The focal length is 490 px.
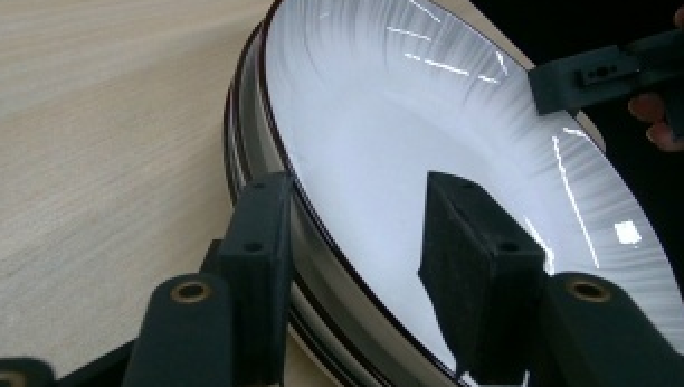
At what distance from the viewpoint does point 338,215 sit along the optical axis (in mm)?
171

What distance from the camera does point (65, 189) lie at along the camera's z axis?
0.450 ft

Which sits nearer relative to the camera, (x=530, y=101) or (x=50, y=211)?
(x=50, y=211)

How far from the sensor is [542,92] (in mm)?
235

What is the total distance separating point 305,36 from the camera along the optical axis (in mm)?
182

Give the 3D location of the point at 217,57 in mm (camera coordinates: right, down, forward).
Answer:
(-52, -57, 199)

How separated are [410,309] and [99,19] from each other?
0.509ft

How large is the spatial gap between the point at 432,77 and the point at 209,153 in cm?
12.1

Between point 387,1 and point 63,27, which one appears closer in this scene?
point 63,27

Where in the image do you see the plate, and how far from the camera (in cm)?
[407, 104], 23.1 cm

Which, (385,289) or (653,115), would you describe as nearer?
(385,289)

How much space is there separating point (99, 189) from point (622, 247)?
21.5cm

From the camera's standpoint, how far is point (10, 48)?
0.492 ft

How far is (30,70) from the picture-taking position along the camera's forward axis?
150 millimetres

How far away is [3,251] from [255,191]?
0.254 ft

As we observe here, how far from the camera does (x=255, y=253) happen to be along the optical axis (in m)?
0.071

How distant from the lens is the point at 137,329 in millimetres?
129

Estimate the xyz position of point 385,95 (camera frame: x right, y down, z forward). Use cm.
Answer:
(2.0, -4.6, 22.5)
